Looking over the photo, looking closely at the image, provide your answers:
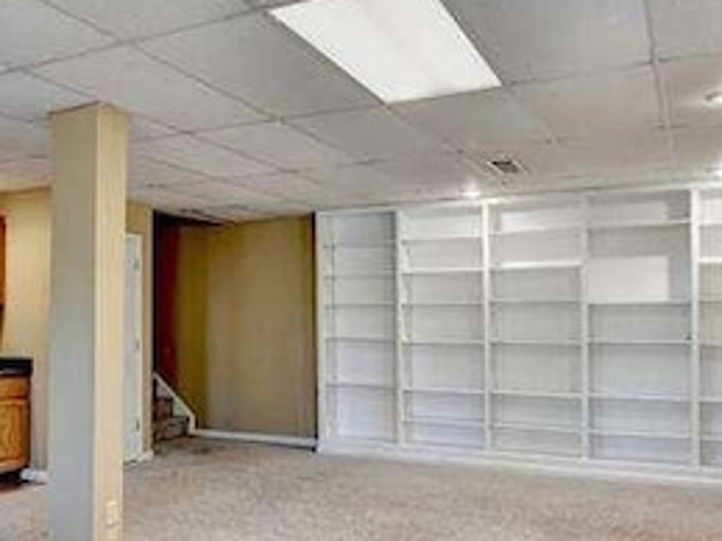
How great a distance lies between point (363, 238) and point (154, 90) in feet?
14.1

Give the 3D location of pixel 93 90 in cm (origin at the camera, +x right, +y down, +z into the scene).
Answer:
(-134, -88, 368)

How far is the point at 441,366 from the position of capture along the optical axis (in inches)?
287

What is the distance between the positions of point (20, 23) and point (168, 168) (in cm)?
258

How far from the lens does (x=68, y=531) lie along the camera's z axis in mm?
3708

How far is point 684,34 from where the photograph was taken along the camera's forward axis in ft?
10.3

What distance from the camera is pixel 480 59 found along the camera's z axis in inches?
136

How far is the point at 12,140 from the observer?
15.0 ft

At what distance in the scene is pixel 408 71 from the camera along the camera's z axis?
3.68 metres

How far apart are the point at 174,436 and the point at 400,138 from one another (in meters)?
4.97

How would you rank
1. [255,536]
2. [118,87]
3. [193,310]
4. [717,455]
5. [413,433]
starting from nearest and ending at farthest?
[118,87] < [255,536] < [717,455] < [413,433] < [193,310]

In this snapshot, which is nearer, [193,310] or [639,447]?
[639,447]

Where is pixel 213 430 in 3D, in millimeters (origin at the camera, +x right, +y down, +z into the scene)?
(-1734, 1876, 8415)

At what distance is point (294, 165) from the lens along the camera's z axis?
5.47 meters

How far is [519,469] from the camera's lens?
653 centimetres

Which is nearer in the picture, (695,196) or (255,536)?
(255,536)

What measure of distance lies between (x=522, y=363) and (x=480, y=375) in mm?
417

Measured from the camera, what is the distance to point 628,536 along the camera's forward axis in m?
4.51

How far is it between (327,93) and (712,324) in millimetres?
4097

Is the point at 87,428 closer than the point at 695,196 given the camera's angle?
Yes

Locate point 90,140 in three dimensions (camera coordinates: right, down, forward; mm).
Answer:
(-1421, -665, 3849)

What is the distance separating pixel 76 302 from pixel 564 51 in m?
2.65

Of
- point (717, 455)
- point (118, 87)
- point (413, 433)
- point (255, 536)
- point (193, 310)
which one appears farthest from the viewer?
point (193, 310)
